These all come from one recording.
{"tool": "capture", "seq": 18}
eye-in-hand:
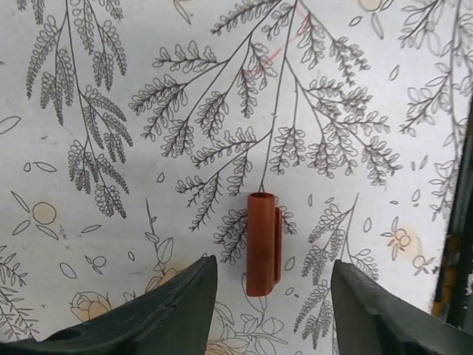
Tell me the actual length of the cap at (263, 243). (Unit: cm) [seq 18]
4.4 centimetres.
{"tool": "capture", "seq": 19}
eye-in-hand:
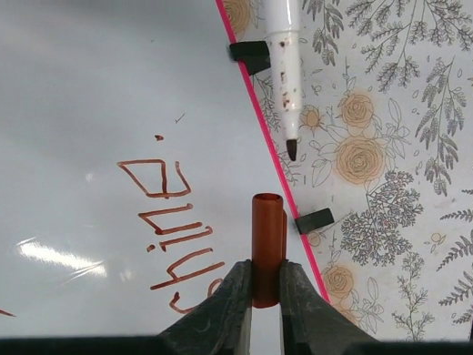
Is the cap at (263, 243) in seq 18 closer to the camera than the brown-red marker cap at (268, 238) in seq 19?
No.
